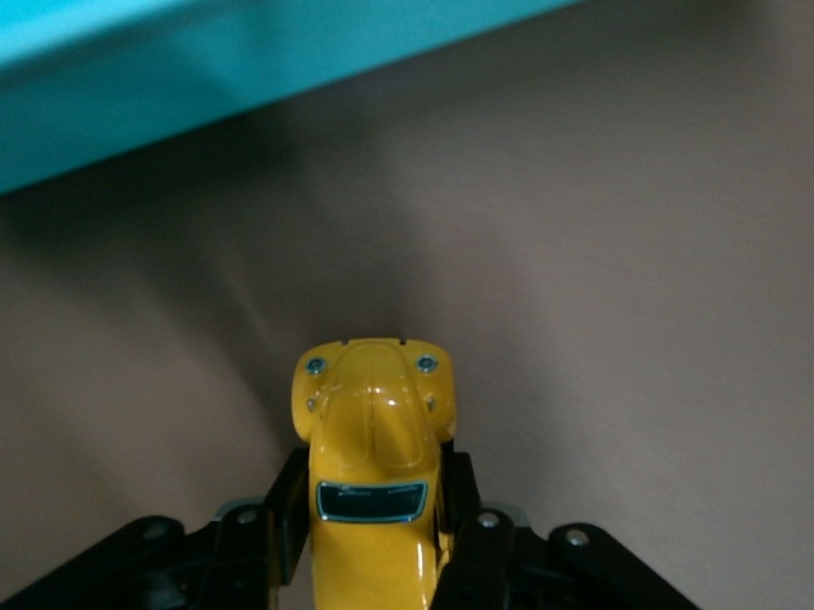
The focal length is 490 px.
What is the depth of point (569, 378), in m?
0.183
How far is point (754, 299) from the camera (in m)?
0.176
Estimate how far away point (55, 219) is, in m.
0.168
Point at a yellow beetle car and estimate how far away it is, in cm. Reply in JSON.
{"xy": [372, 421], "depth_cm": 13.2}
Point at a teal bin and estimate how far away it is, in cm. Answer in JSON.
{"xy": [191, 62], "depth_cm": 10.9}
